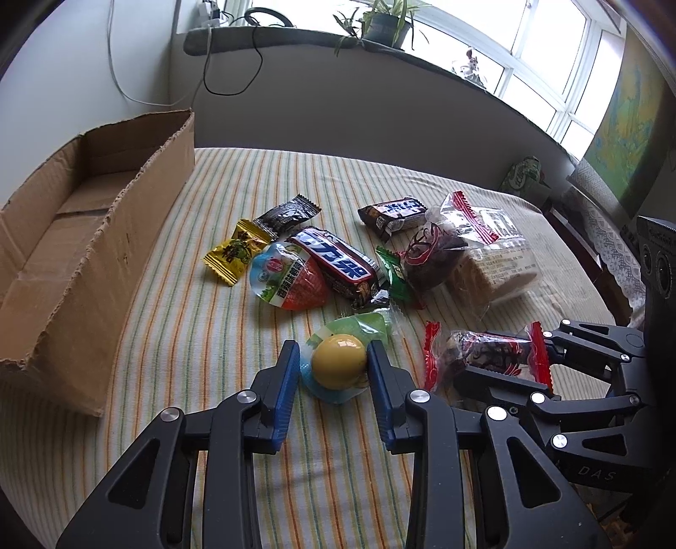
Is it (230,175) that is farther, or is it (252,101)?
(252,101)

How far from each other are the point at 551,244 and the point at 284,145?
2.112 feet

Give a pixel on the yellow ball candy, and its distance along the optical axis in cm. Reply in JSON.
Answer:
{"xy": [339, 366], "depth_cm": 10.7}

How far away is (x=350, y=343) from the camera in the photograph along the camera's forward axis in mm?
113

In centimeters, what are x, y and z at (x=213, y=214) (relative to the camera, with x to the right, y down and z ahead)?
(-9.6, -5.3, 18.7)

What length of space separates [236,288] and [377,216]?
122 mm

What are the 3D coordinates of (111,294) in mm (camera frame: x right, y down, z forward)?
(-109, 7, 94)

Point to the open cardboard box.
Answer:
[76, 236]

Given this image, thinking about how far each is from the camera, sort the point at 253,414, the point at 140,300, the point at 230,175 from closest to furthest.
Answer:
the point at 253,414 < the point at 140,300 < the point at 230,175

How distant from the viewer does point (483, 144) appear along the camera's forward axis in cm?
65.7

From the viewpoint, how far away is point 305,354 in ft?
0.401

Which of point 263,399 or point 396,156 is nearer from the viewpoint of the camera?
point 263,399

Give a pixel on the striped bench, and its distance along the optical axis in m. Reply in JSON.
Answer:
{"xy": [182, 321], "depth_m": 0.125}

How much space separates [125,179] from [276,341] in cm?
24.2

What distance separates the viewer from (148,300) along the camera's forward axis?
0.128m

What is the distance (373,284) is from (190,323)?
11.1 centimetres

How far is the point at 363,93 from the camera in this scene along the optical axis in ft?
1.736

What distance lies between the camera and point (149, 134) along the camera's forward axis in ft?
0.618

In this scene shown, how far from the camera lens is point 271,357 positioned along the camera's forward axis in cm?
12.6

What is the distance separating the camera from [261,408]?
0.245 feet
